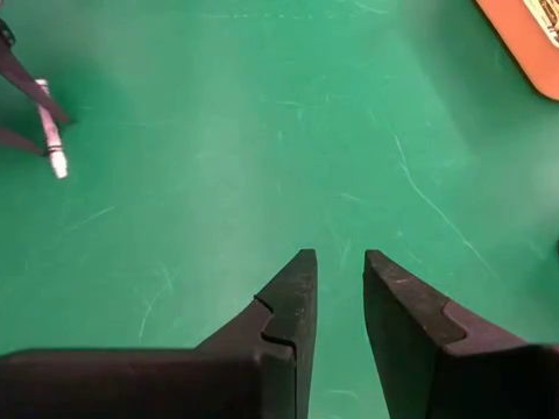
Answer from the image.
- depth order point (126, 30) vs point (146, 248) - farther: point (126, 30)
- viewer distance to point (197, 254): 27.8 centimeters
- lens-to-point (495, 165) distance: 28.1 centimeters
